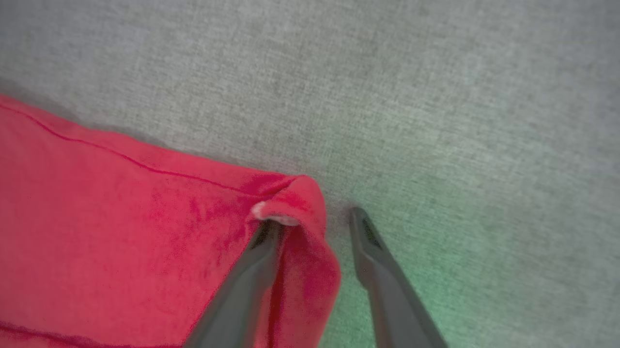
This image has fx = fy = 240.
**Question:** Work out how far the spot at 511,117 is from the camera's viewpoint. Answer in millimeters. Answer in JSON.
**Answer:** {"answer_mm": 88}

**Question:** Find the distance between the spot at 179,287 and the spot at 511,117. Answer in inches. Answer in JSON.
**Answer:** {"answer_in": 5.9}

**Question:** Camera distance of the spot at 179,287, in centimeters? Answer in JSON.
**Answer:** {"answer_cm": 10.1}

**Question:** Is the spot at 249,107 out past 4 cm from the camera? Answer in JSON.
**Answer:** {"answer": true}

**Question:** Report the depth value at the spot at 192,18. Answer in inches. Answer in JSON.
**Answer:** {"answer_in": 3.6}

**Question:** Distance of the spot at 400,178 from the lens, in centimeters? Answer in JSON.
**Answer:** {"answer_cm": 9.1}

